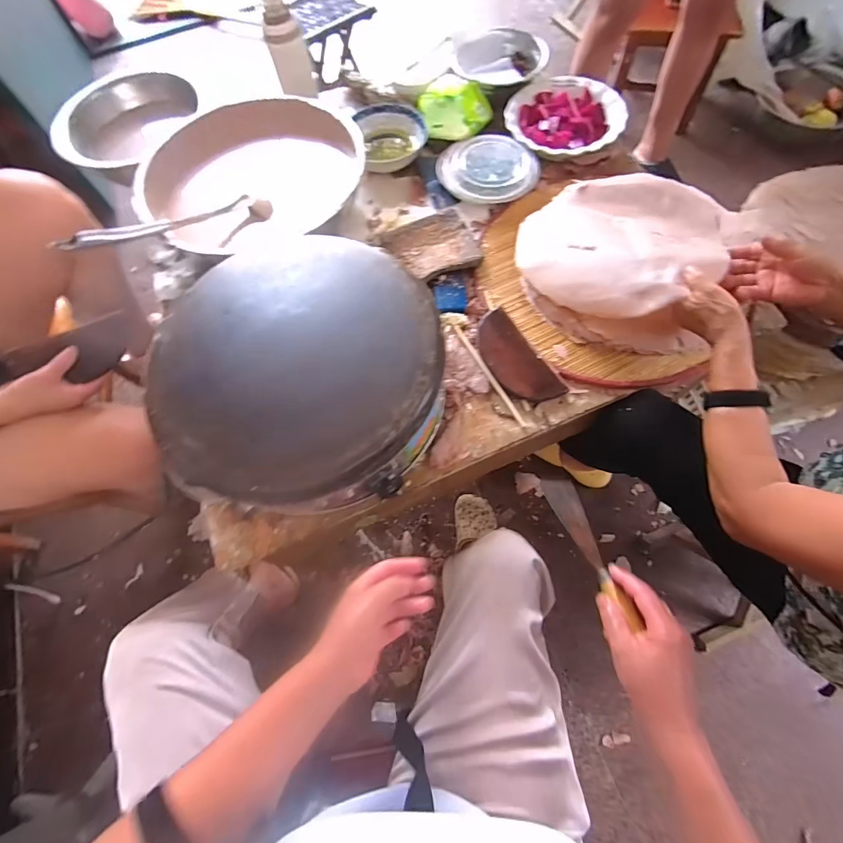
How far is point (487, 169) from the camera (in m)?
0.780
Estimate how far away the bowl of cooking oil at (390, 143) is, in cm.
85.9
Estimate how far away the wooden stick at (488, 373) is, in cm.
64.9
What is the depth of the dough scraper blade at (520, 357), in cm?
64.5
